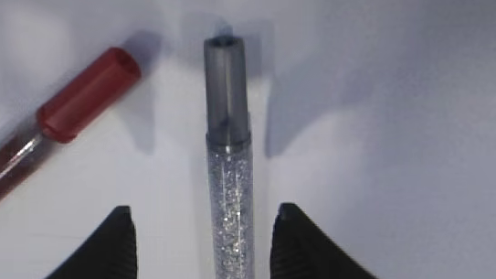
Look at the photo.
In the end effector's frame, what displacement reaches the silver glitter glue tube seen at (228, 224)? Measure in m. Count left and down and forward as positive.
(-0.009, +0.018, +0.020)
